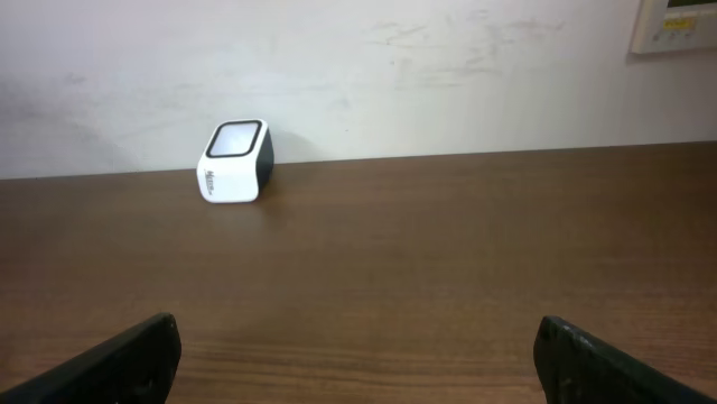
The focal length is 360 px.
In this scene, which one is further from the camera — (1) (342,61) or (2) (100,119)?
(2) (100,119)

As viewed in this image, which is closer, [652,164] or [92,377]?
[92,377]

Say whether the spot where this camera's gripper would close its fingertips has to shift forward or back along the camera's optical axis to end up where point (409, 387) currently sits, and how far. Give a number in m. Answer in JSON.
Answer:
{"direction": "forward", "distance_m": 0.163}

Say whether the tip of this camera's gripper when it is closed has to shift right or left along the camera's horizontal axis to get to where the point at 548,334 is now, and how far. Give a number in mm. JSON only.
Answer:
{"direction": "right", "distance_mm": 48}

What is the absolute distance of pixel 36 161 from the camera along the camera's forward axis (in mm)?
704

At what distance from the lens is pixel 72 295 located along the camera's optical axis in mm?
387

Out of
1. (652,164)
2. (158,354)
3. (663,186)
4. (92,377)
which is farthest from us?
(652,164)

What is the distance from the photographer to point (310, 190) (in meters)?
0.55

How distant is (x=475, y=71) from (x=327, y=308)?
0.42 meters

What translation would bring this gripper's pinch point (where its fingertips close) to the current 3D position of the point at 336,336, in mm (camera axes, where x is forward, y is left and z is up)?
(210, 15, -79)

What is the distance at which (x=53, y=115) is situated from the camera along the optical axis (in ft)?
2.14

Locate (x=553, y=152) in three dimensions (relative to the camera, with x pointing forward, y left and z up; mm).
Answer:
(585, -321, 78)

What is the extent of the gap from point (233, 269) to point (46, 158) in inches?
22.72

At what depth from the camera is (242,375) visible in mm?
281

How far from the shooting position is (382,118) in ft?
1.97

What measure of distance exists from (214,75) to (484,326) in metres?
0.54

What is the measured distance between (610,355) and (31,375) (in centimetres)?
40.9

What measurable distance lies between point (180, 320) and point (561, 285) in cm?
35.4

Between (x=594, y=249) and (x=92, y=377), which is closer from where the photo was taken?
(x=92, y=377)

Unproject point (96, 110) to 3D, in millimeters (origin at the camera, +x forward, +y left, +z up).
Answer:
(640, 459, 160)

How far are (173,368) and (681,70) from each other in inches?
27.90

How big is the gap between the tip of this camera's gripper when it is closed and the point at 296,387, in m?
0.20

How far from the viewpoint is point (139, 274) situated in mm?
407

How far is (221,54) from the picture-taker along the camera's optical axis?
0.57 metres

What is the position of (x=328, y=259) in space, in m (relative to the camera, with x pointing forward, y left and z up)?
(0.396, 0.029, -0.064)

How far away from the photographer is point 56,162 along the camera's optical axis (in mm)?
701

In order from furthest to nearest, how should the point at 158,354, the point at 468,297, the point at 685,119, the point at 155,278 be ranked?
the point at 685,119, the point at 155,278, the point at 468,297, the point at 158,354
